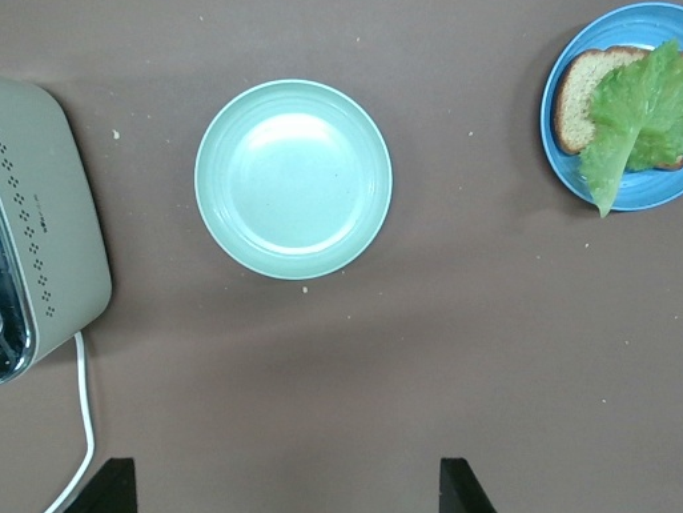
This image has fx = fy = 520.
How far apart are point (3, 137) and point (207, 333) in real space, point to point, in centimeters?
roughly 27.9 cm
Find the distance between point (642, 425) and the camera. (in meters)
roughly 0.622 m
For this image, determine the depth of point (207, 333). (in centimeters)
roughly 57.0 cm
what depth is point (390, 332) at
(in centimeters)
roughly 58.2 cm
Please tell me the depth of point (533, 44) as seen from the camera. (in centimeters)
roughly 53.0 cm
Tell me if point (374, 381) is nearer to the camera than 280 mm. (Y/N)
N
